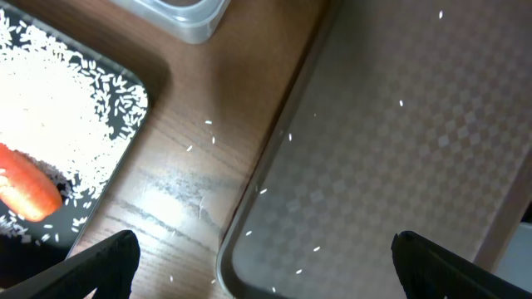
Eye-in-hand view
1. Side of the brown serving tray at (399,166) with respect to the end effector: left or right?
right
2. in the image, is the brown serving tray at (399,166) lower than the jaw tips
no
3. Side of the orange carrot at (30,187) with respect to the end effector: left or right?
left
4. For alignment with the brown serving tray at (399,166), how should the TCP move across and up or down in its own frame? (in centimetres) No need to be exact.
right by 14 centimetres / down by 7 centimetres
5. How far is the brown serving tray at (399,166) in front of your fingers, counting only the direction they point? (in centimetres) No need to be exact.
17 centimetres
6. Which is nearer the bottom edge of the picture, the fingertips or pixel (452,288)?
pixel (452,288)
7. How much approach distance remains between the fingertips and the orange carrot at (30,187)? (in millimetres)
102 millimetres
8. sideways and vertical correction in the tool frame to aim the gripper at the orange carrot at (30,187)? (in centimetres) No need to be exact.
left by 18 centimetres / down by 4 centimetres
